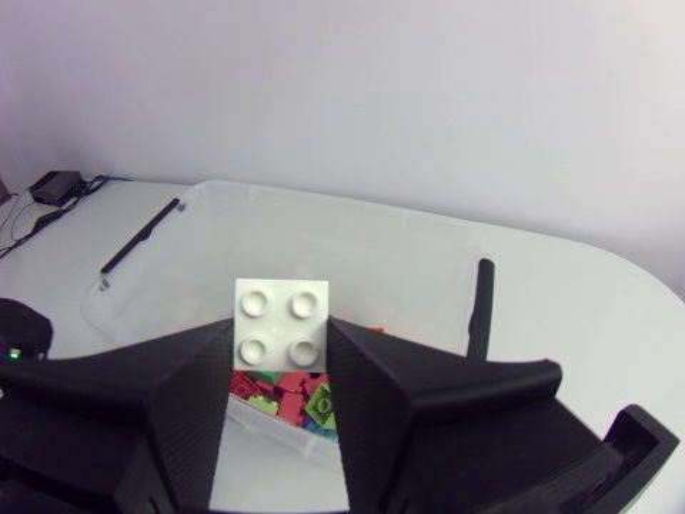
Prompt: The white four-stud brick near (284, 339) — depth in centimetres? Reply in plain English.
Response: The depth of the white four-stud brick near (284, 339) is 10.2 cm.

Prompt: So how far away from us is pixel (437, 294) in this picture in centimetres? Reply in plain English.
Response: Pixel (437, 294) has a depth from the camera of 27.9 cm.

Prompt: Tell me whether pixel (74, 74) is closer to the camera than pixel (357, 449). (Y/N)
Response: N

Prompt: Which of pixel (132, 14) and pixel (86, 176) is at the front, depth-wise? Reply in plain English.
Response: Of pixel (86, 176) and pixel (132, 14), the one nearer the lens is pixel (132, 14).

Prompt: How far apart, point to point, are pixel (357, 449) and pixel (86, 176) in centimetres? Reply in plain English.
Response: The actual distance between pixel (357, 449) and pixel (86, 176) is close to 109.8 cm.

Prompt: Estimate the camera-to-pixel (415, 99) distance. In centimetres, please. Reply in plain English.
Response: In this image, the depth of pixel (415, 99) is roughly 41.8 cm.

